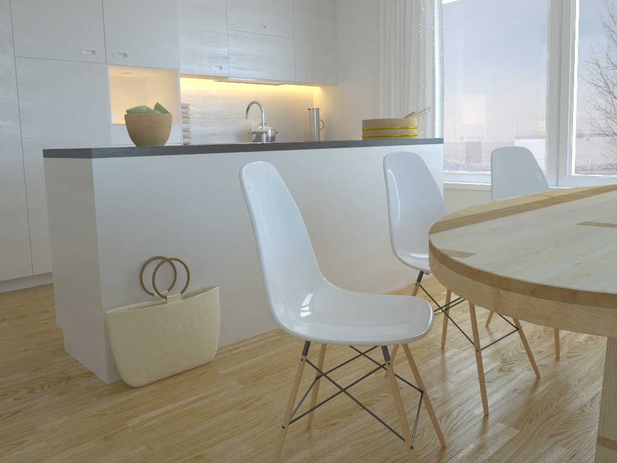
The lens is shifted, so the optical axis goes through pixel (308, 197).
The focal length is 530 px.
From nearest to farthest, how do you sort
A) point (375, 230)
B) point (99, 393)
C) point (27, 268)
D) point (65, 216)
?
point (99, 393), point (65, 216), point (375, 230), point (27, 268)

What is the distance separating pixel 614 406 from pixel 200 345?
1.58m

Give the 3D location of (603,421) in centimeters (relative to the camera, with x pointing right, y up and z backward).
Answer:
(67, -51, -122)

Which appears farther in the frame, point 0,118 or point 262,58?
point 262,58

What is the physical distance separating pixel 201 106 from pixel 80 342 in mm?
3125

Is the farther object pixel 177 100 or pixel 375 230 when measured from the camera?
pixel 177 100

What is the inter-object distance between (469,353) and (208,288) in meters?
1.20

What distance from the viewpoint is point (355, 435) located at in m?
1.73

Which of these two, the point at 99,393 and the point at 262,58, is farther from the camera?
the point at 262,58

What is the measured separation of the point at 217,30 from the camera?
470 centimetres

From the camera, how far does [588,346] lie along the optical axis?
240cm

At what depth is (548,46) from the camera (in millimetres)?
4171

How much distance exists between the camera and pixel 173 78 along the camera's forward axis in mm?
4326

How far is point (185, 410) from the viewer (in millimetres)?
1927

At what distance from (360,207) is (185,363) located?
1368 mm

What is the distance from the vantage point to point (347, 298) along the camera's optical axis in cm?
165

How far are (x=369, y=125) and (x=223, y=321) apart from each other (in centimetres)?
171

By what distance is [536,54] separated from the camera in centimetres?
426

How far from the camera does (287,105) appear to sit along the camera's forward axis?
5805 mm

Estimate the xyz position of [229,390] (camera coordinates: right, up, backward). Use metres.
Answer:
(-0.31, -0.75, -2.07)

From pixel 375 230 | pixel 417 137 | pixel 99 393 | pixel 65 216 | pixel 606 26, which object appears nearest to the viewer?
pixel 99 393

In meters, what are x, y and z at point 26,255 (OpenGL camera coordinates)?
(-1.89, -0.39, -3.58)

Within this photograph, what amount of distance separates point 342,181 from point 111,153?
133 centimetres
